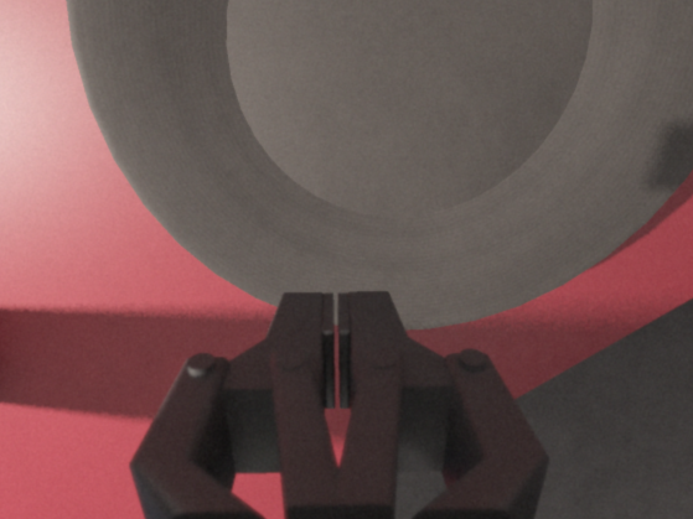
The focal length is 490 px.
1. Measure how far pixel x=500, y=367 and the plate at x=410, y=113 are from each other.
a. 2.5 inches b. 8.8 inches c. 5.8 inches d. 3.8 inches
c.
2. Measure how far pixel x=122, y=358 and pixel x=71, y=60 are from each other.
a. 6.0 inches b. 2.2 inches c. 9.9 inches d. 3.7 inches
a.
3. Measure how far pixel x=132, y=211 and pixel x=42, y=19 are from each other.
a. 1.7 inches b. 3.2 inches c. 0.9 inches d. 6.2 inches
b.
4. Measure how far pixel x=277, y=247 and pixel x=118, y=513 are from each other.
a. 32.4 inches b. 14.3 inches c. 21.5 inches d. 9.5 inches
d.
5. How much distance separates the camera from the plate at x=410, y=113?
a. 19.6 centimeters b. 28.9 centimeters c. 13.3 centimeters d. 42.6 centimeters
a.
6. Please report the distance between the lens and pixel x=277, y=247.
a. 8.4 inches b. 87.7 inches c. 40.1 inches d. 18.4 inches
a.
